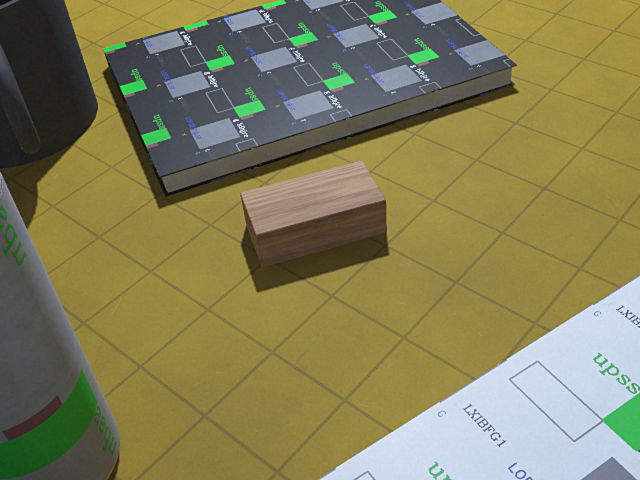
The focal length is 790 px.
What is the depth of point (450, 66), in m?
0.446
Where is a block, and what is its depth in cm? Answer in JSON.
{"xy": [314, 213], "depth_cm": 35.5}
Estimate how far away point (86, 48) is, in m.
0.520
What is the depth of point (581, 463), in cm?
25.1
